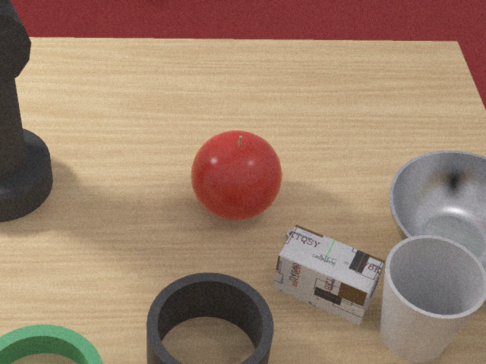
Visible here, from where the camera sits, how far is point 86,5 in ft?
7.136

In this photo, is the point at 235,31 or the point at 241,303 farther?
the point at 235,31

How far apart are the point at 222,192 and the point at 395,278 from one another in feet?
0.507

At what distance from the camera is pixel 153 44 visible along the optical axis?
895mm

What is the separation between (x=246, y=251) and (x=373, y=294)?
0.112 meters

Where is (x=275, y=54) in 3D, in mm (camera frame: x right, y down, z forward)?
(34, -135, 899)

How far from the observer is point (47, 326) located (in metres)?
0.623

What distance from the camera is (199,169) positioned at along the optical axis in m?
0.702

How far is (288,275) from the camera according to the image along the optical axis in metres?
0.671

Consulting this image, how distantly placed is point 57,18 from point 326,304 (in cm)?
163.3

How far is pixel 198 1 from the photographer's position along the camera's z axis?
2.224 metres

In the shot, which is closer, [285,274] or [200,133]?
[285,274]

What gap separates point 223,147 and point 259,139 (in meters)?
0.034

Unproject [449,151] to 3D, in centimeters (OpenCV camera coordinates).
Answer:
(18.4, -2.7, 75.0)

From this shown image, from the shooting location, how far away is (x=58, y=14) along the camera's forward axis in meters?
2.142

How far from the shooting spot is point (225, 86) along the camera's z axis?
859 mm

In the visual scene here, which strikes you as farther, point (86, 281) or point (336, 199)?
point (336, 199)
